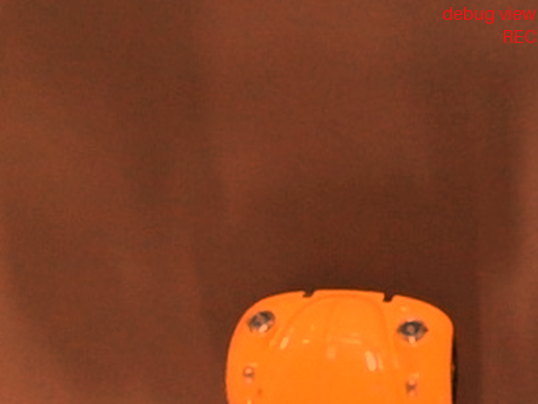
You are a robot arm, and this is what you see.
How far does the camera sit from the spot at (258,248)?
around 16.9 cm
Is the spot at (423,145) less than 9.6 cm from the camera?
no
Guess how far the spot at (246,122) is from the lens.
around 16.6 cm
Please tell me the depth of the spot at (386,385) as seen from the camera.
around 12.9 cm
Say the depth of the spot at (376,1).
around 15.5 cm
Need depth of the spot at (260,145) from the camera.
around 16.6 cm
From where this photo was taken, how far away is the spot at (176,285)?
around 17.5 cm
